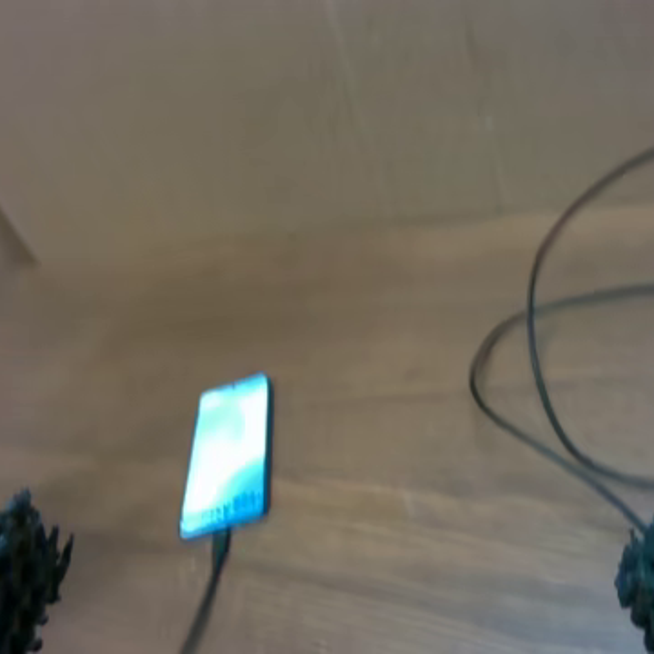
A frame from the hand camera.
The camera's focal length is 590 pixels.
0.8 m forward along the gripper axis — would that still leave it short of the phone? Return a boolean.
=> false
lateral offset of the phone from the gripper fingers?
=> 0.110 m left
